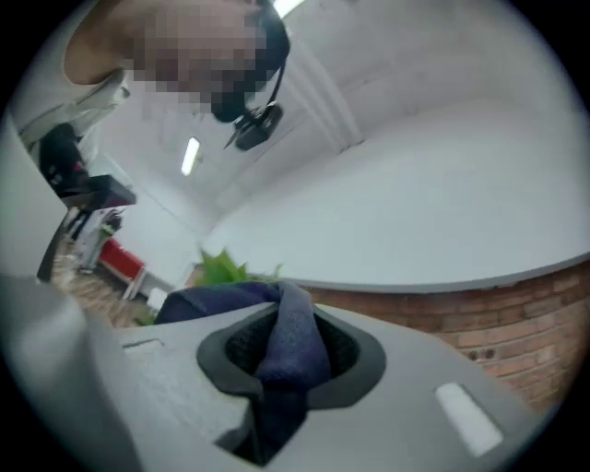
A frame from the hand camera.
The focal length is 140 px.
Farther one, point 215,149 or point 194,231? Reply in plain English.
Of point 215,149 and point 194,231, the one with the larger depth is point 194,231.
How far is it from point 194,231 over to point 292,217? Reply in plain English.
Going straight from point 194,231 to point 292,217 covers 2.67 m.
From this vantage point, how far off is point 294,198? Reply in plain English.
Point 294,198 sits 1.24 m from the camera.
